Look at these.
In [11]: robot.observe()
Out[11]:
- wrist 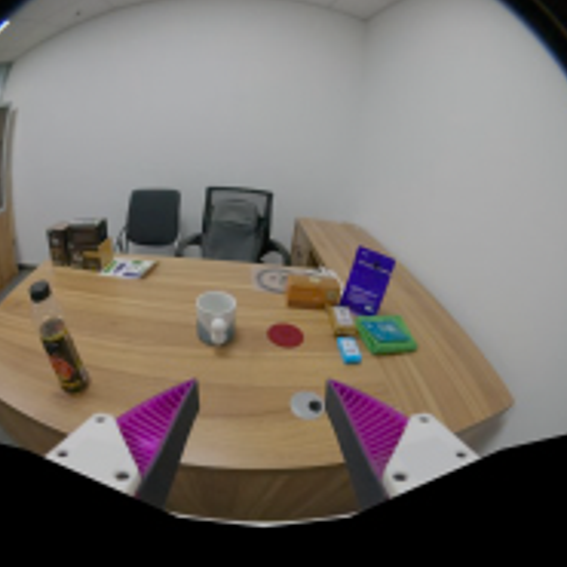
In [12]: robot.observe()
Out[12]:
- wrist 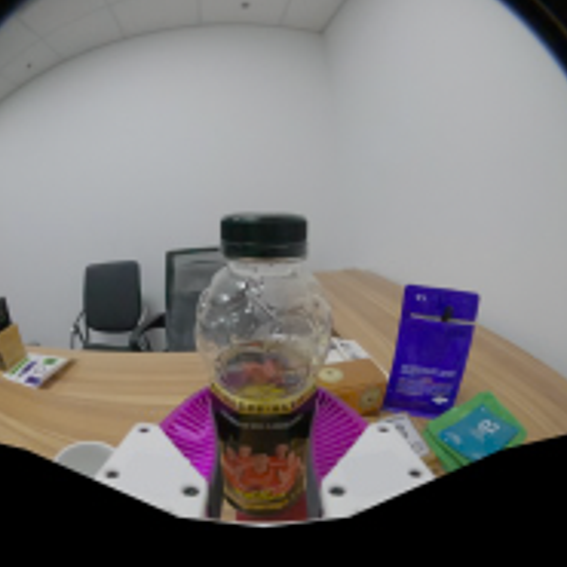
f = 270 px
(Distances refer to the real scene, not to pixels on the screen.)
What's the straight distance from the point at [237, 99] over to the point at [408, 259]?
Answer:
1383 mm
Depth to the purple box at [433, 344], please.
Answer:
341 mm
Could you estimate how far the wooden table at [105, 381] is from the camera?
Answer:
410 mm
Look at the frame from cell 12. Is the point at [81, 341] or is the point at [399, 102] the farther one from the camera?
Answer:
the point at [81, 341]
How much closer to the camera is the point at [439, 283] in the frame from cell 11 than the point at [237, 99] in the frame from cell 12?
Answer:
358 mm
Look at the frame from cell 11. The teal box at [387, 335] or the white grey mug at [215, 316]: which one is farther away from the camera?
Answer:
the teal box
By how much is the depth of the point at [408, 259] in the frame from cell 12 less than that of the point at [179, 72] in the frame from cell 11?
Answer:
283 mm
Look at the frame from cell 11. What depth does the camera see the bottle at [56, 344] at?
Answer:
315 mm
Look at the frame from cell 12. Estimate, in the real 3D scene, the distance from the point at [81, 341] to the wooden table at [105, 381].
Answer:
1252 mm
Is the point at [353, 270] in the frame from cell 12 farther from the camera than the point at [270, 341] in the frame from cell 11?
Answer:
yes
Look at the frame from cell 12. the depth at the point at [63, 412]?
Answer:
291 mm
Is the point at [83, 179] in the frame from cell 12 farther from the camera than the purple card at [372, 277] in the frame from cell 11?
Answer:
yes
